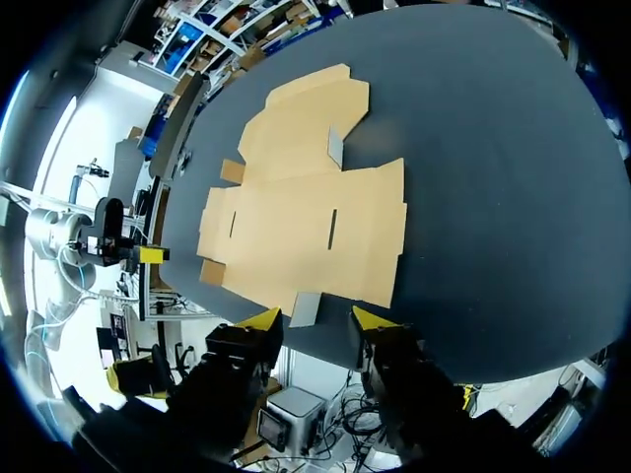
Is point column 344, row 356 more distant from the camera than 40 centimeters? No.
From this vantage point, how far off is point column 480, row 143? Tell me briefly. About 14.7 centimeters from the camera.
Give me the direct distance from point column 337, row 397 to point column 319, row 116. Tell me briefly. Around 109.2 centimeters.
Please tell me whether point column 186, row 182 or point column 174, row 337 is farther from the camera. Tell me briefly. My answer is point column 174, row 337.
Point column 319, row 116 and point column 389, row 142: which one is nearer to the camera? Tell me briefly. Point column 389, row 142 is closest.
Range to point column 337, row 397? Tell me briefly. It's about 78.4 centimeters away.
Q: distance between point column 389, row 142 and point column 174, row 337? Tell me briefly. I get 328.1 centimeters.
